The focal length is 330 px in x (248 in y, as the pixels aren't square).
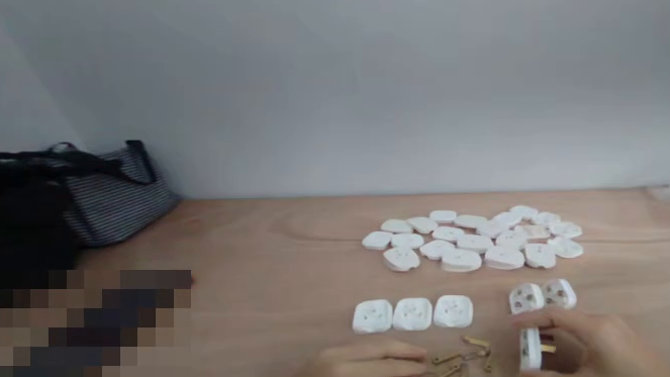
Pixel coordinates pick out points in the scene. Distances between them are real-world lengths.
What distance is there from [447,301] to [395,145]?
692 mm

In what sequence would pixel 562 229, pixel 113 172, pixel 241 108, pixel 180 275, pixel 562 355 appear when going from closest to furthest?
pixel 562 355 → pixel 562 229 → pixel 180 275 → pixel 113 172 → pixel 241 108

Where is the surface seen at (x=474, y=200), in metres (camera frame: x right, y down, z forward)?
(0.253, 0.031, 0.575)

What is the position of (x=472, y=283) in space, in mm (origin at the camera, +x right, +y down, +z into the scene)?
(155, 149, 359)

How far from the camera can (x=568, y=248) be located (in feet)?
1.214

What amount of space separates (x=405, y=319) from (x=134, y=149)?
673mm

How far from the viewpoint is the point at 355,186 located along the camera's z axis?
1013 millimetres

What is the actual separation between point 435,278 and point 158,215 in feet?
1.858

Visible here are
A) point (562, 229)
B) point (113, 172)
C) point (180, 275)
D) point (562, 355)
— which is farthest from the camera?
point (113, 172)

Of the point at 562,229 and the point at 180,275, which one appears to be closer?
the point at 562,229

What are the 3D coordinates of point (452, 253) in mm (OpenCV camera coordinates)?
(150, 115, 415)

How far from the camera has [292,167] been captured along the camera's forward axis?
1.107 meters

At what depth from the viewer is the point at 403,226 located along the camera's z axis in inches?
20.60

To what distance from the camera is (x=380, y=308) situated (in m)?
0.360

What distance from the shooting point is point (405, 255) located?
439 mm

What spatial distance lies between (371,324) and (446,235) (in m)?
0.199

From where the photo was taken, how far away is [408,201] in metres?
0.622

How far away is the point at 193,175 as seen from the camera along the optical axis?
120.3 centimetres

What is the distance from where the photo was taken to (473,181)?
32.85 inches

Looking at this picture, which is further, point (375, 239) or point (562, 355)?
point (375, 239)

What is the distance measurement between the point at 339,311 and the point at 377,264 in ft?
0.301

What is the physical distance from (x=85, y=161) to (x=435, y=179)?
25.91 inches
